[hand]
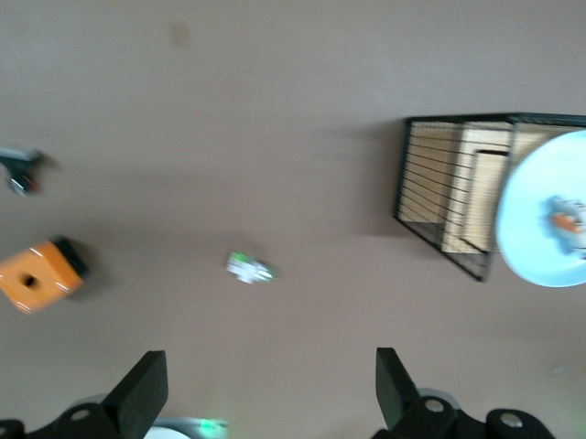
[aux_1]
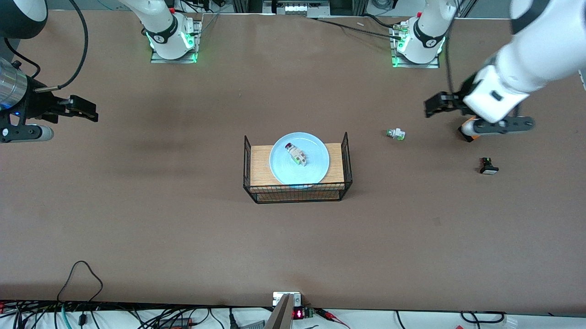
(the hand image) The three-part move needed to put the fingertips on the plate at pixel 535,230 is 29.3 cm to the right, 3.2 cm up and 25.5 cm forward.
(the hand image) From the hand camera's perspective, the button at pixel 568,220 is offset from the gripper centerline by 4.6 cm up.
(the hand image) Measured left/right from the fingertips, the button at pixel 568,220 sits 31.4 cm to the right.
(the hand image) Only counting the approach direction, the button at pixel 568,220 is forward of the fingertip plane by 23.4 cm.
